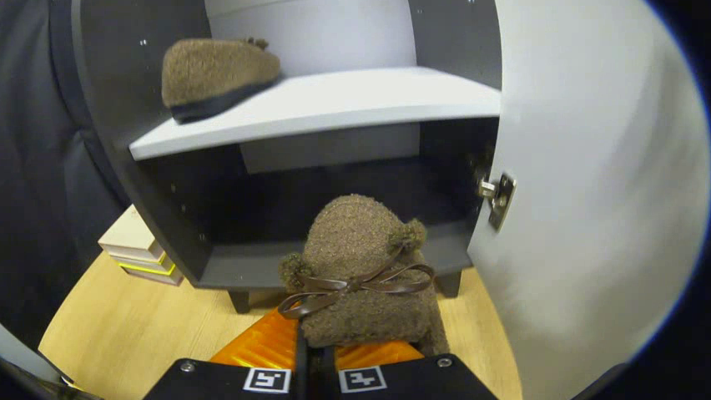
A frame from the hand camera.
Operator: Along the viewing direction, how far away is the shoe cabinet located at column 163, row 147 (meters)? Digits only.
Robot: 0.189
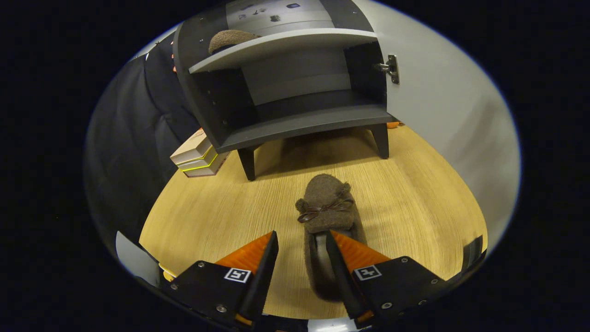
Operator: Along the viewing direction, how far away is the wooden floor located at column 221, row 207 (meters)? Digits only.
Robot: 0.298
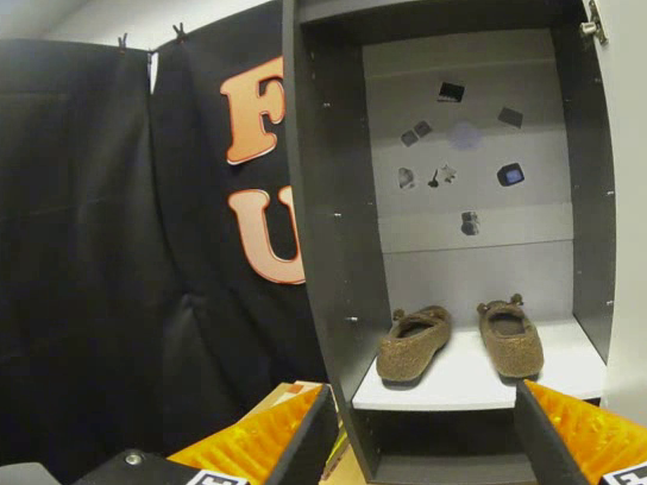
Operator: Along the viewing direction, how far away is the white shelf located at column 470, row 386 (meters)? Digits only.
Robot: 0.454
